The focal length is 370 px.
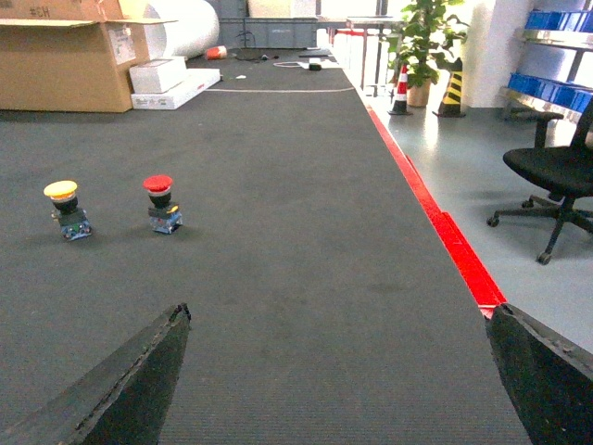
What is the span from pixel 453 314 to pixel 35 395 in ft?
1.33

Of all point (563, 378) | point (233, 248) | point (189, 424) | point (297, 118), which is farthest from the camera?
point (297, 118)

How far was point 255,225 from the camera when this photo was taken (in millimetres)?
567

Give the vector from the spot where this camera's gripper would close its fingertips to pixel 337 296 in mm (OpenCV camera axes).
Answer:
(32, 52, 327)

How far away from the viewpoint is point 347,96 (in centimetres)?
136.2

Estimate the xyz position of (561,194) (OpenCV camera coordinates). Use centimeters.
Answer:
(116.7, -16.7, 166.1)

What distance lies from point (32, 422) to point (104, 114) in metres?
1.25

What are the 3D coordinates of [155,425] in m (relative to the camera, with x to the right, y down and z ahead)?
(-0.033, 0.044, 0.084)

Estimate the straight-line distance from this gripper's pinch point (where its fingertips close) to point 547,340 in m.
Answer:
0.05

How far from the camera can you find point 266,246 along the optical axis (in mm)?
517

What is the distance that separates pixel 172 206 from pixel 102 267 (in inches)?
4.78

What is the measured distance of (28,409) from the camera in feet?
1.01

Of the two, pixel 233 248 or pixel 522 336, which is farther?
pixel 233 248

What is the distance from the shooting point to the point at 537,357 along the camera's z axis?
8.2 cm

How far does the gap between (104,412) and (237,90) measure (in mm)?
1531

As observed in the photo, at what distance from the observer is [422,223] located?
0.58 meters

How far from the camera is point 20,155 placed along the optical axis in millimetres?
829

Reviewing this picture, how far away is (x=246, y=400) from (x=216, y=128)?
83.6 cm

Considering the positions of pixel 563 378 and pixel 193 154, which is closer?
pixel 563 378

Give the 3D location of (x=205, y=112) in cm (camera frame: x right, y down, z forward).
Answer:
(-29.8, -36.7, 114.8)

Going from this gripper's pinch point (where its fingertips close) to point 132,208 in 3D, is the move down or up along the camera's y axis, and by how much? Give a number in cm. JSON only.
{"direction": "up", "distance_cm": 6.1}

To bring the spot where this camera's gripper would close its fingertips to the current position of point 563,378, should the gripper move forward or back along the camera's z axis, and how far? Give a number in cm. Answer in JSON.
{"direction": "back", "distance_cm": 2.7}

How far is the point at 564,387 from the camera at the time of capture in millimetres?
74

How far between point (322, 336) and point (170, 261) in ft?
0.74

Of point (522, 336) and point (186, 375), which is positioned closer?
point (522, 336)

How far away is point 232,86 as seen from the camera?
1.52 metres

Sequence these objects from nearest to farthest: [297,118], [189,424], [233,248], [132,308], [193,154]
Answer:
[189,424] < [132,308] < [233,248] < [193,154] < [297,118]
